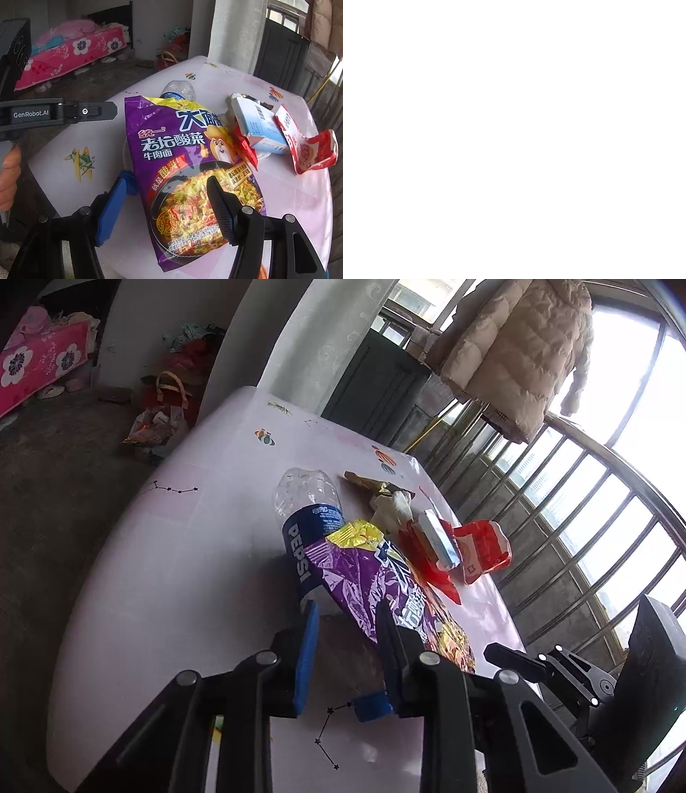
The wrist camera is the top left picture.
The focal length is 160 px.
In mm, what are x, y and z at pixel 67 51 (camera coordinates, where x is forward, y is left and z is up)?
(1314, 1209, 1044)

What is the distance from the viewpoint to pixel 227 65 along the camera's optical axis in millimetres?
867

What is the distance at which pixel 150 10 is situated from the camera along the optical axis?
1.551 meters

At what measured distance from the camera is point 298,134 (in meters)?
0.284

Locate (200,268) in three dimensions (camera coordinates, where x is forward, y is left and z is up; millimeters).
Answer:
(132, -35, -148)

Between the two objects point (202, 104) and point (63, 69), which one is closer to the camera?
point (202, 104)

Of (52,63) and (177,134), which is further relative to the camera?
(52,63)

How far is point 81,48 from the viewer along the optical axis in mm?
1450

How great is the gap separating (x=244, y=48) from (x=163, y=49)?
87.3 centimetres

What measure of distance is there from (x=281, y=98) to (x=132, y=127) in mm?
561

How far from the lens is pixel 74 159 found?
0.221 metres

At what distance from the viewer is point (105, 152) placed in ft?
0.788

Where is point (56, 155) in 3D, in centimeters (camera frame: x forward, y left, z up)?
(22.1, 20.5, -2.9)

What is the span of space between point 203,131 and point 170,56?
124.3 cm

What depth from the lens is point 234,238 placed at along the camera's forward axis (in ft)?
0.198

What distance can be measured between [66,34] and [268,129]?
2.434 metres

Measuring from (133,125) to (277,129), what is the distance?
9.14 inches

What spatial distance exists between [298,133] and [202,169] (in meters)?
0.306

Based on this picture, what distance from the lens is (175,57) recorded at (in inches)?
47.72

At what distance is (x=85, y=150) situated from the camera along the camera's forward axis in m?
0.237

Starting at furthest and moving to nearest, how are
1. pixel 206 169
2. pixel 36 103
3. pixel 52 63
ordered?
pixel 52 63 > pixel 206 169 > pixel 36 103

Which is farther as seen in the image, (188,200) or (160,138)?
(160,138)

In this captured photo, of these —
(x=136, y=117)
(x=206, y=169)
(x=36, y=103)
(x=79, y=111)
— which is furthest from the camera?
(x=136, y=117)
